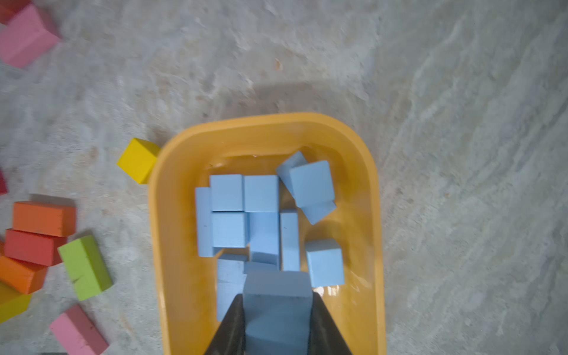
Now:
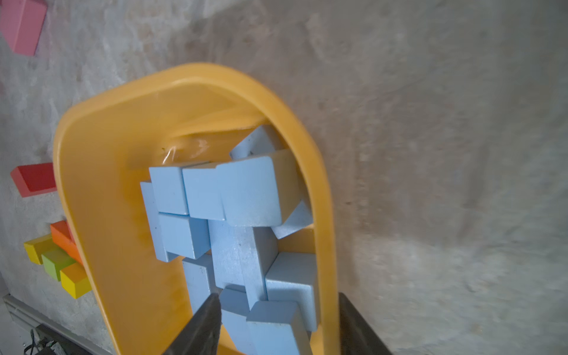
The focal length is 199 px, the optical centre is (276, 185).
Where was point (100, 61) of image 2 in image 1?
[110, 90]
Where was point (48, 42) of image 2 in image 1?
[48, 62]
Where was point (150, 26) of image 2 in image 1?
[168, 79]
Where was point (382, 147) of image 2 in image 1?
hidden
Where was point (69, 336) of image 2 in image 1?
out of view
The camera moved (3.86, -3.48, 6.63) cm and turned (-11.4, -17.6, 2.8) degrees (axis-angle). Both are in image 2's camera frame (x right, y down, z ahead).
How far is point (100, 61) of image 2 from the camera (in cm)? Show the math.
Same point in image 1: (110, 90)
Lens distortion: small, but non-square pixels can throw off triangulation
Depth ≈ 17.7 cm
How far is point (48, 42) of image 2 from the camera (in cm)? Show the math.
Same point in image 1: (48, 62)
Lens distortion: small, but non-square pixels can throw off triangulation
Depth ≈ 20.0 cm
